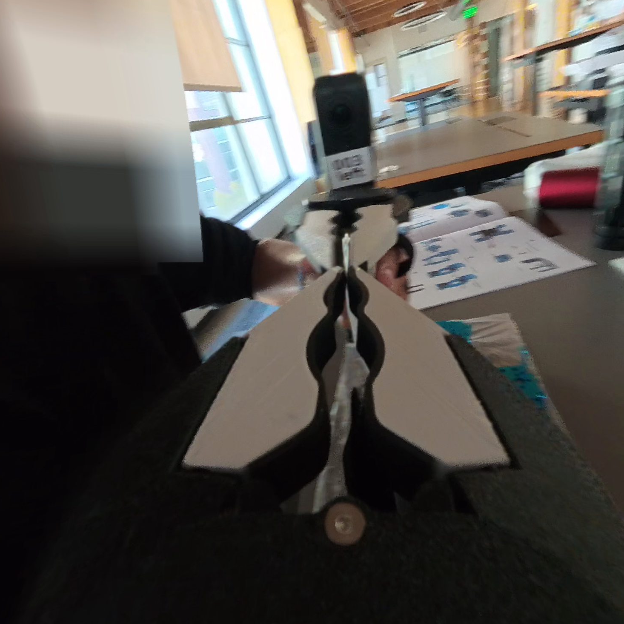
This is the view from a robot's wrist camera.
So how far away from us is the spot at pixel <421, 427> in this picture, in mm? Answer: In this image, the depth of the spot at pixel <421, 427> is roughly 68 millimetres.
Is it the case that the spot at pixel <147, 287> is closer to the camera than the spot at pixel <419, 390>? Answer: no
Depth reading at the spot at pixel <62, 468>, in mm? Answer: The spot at pixel <62, 468> sits 281 millimetres from the camera.
